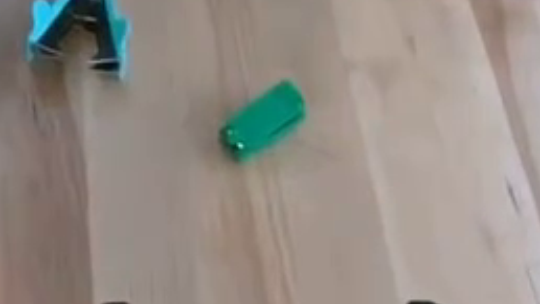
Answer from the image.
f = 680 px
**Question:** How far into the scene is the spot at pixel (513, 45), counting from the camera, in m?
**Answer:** 0.403 m

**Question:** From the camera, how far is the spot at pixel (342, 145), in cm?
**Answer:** 33.4 cm

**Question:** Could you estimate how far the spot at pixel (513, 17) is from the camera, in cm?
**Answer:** 41.4 cm

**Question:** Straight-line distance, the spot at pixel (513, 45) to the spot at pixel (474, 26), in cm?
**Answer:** 2.5 cm

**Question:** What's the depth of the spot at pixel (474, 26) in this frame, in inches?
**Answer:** 15.8 in

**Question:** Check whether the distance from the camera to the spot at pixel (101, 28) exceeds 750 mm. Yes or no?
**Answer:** no

